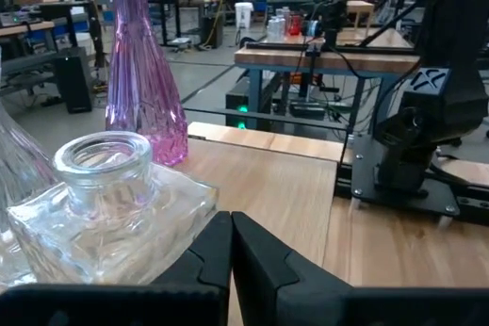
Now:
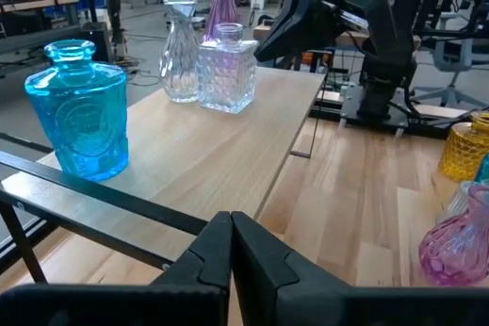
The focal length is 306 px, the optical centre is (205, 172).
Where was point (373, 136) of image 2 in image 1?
[405, 226]
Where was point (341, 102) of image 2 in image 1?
[349, 164]
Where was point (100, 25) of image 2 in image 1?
[77, 51]
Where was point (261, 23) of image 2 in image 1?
[243, 45]
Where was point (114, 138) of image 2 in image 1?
out of view
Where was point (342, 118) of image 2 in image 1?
[354, 197]
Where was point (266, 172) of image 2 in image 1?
out of view
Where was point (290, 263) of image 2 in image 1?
on the gripper
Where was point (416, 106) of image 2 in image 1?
[453, 165]
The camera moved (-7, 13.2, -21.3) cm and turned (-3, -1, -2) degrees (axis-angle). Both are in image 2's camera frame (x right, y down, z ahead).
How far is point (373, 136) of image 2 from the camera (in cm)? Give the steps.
In image 1: (405, 226)
Lens distortion: small
Without the rotation = (405, 226) rotated by (3, 1, 2) degrees = (409, 217)
Disparity in y = 217 - 136 = 81 px
Pixels from centre = 217 - 172 = 45 px
Depth = (focal length * move down - pixels from centre * move ahead) / disparity = (306 * 13.2 - 45 * (-21.3)) / 81 = (4039.2 - (-958.5)) / 81 = 4997.7 / 81 = 61.7 cm
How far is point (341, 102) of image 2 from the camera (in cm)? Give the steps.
In image 1: (349, 164)
Lens distortion: small
Without the rotation = (349, 164) rotated by (3, 1, 2) degrees = (356, 153)
Disparity in y = 153 - 102 = 51 px
Pixels from centre = 153 - 172 = -19 px
Depth = (focal length * move down - pixels from centre * move ahead) / disparity = (306 * 13.2 - (-19) * (-21.3)) / 51 = (4039.2 - 404.7) / 51 = 3634.5 / 51 = 71.3 cm
